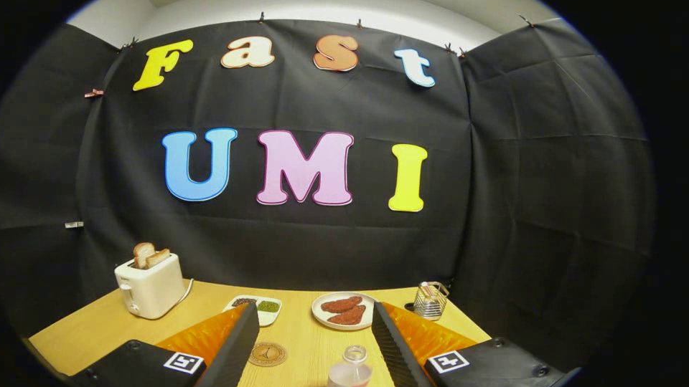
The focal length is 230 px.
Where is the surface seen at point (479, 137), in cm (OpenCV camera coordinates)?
(66.7, -32.6, 99.6)

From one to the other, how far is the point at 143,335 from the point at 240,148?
78.9 cm

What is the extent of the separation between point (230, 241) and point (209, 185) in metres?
0.258

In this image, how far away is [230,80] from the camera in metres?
0.798

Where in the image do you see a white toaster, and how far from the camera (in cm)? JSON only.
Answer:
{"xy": [148, 286], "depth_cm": 39.9}

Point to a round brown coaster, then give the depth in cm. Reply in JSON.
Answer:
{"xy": [267, 354], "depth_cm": 36.0}

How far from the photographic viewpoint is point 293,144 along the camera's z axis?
0.848m

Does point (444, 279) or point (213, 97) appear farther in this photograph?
point (444, 279)

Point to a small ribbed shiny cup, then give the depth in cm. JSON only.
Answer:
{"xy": [430, 299], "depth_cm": 55.6}

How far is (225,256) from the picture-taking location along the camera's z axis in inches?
31.20

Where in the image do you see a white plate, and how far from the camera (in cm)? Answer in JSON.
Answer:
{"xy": [321, 318], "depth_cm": 50.1}

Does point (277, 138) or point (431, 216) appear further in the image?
point (431, 216)

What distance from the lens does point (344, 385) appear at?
224 mm

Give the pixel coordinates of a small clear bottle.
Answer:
(348, 379)

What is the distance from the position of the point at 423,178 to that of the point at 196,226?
0.947 m

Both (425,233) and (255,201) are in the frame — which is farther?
(425,233)

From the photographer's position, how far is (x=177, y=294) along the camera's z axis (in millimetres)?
526

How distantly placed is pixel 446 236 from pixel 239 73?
1.214 meters

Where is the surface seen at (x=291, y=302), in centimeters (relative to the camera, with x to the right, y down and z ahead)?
(-15.1, 37.3, 61.7)

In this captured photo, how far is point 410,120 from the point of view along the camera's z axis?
0.951m

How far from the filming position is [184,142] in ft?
2.494

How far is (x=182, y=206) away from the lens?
2.490ft

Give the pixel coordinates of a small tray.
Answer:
(258,305)
